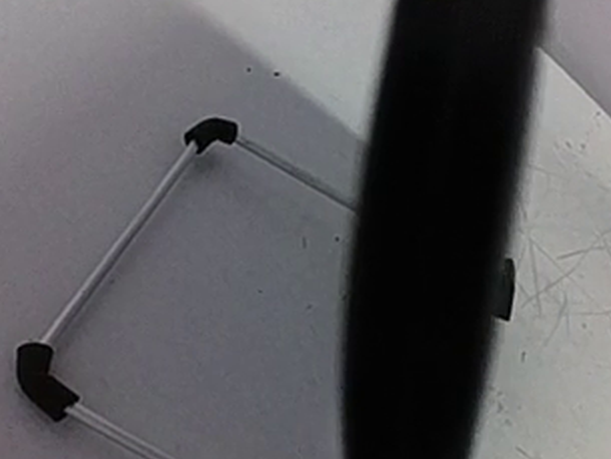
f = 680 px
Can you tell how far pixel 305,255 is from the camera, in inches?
11.8 in or so.

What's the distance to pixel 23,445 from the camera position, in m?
It's 0.188 m away.

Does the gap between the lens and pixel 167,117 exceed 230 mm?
Yes

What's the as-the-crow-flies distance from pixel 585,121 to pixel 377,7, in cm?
Around 24.3 cm, point to point.

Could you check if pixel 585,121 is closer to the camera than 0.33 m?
No

